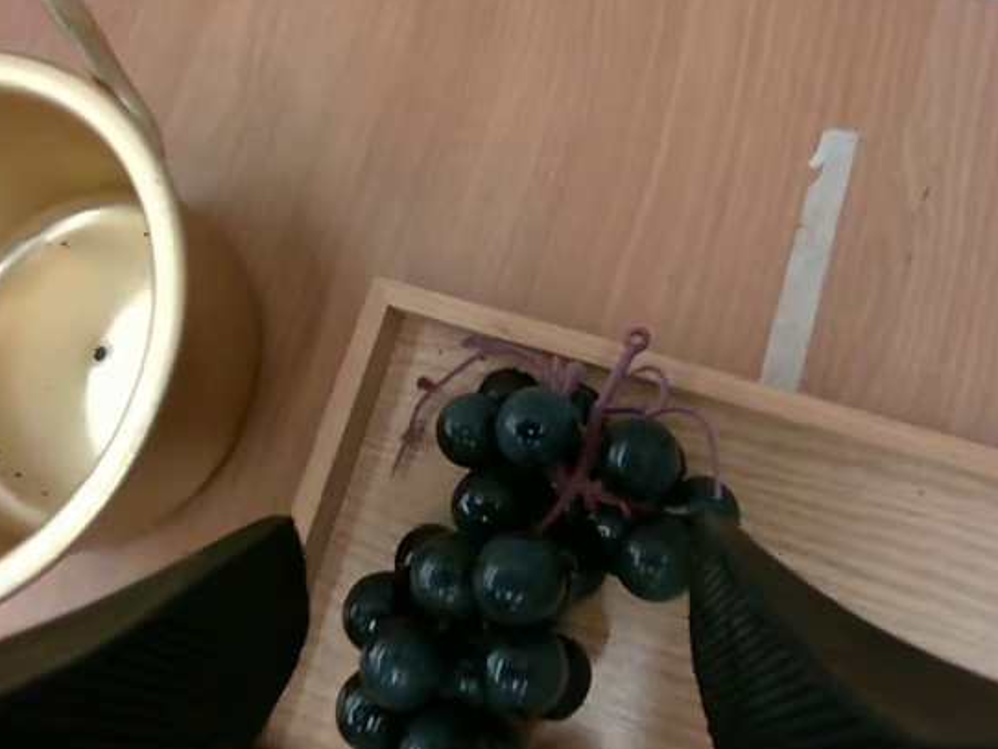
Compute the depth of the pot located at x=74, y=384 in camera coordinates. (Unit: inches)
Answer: 10.5 inches.
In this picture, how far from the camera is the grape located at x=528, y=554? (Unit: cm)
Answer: 16.3 centimetres.
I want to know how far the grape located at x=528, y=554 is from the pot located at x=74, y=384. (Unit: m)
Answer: 0.208 metres.
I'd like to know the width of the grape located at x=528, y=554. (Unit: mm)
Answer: 22 millimetres.
